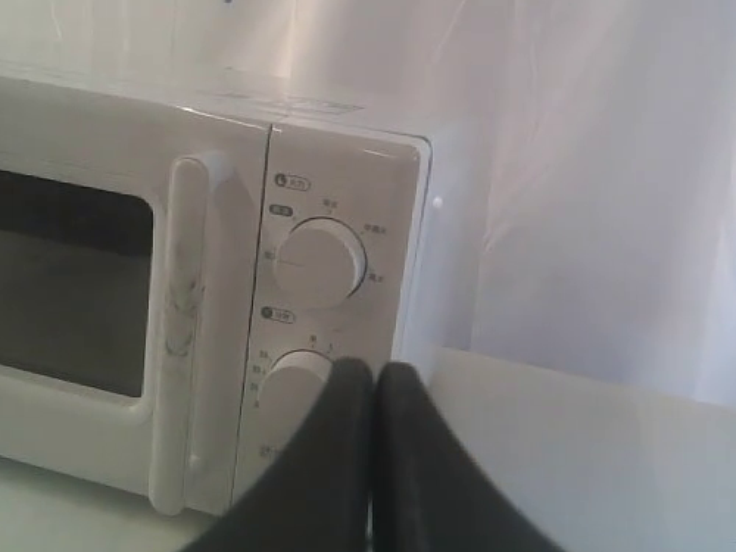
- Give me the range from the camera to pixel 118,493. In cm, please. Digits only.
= 48.6
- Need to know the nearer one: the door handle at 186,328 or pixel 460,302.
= door handle at 186,328
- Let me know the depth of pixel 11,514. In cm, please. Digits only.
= 45.6
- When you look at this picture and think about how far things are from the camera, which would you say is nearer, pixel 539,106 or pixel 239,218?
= pixel 239,218
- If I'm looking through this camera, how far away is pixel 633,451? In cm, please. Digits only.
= 62.4
